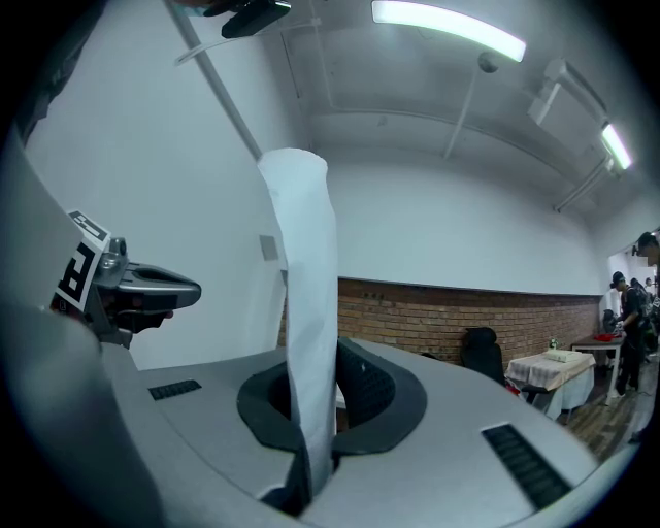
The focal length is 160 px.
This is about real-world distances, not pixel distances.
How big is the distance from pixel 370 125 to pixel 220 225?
6.045 feet

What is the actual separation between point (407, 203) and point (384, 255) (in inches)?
23.25

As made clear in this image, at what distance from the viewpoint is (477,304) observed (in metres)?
1.089

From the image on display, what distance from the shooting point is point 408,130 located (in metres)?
1.364

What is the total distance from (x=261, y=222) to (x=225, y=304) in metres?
0.682

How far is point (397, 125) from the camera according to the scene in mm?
1342

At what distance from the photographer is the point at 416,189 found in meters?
1.394

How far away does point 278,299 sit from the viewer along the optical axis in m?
1.316

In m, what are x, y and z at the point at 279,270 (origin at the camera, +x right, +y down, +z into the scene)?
(-0.491, 0.073, 1.312)

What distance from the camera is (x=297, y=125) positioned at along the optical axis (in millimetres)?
1323

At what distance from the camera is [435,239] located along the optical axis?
3.951 feet

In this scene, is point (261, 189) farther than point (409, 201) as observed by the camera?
No

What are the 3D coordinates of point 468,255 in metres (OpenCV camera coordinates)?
(1.149, -0.062, 1.112)

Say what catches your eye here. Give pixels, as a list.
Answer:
- paper (304, 258)

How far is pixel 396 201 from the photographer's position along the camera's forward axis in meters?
1.377

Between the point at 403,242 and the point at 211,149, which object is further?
the point at 403,242

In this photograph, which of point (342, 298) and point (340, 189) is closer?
point (342, 298)

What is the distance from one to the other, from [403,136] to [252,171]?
1.701m
